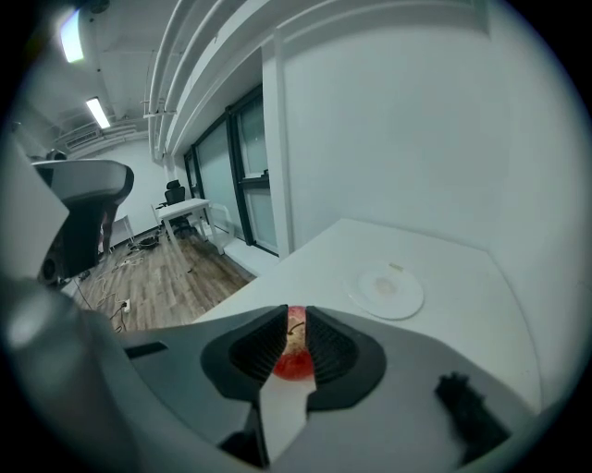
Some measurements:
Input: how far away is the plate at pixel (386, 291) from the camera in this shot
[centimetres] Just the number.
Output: 22.7
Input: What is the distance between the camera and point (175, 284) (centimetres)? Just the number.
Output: 128.4
